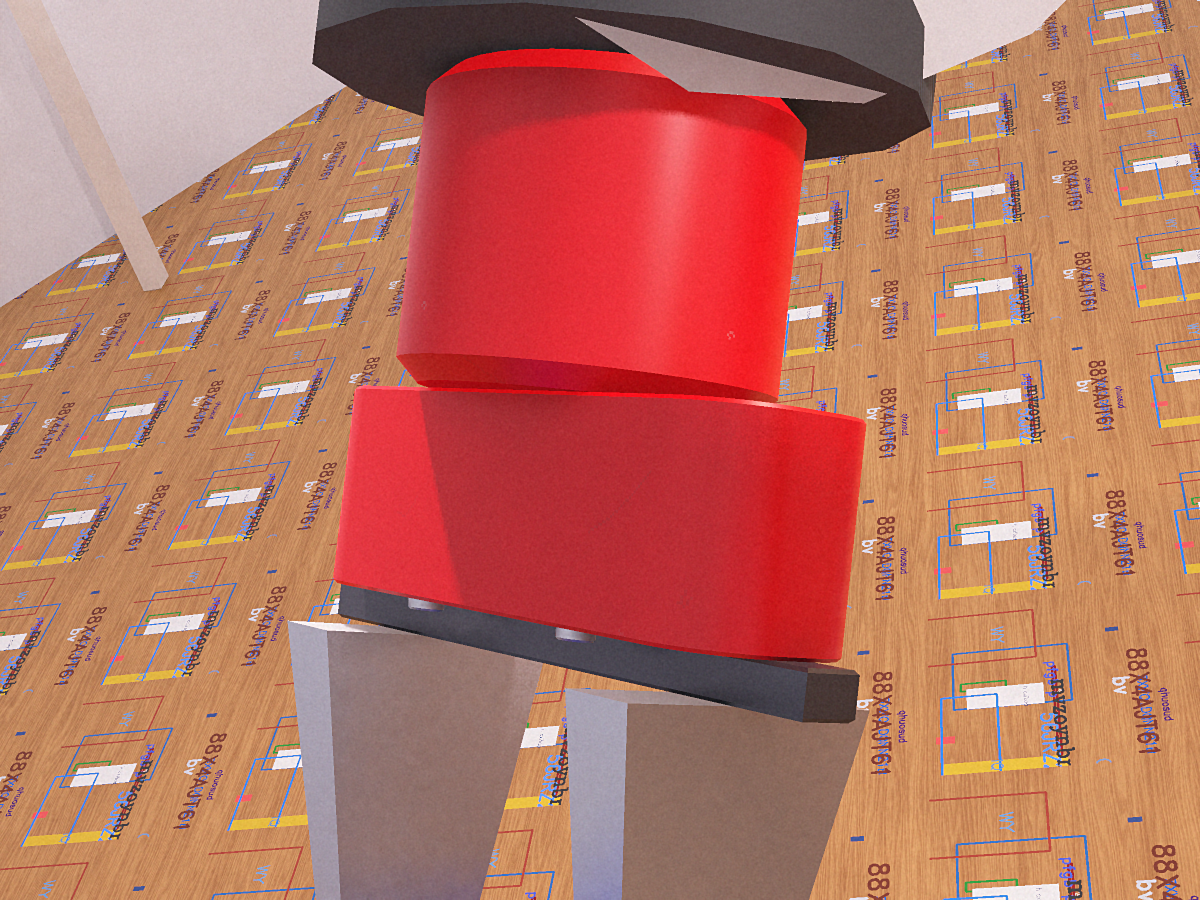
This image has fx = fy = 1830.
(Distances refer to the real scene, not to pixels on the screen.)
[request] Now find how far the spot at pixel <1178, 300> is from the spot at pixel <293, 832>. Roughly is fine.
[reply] ~1.3 metres.
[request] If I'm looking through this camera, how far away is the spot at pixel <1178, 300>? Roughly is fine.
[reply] ~2.5 metres.
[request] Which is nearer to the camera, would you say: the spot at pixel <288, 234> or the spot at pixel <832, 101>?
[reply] The spot at pixel <832, 101>.
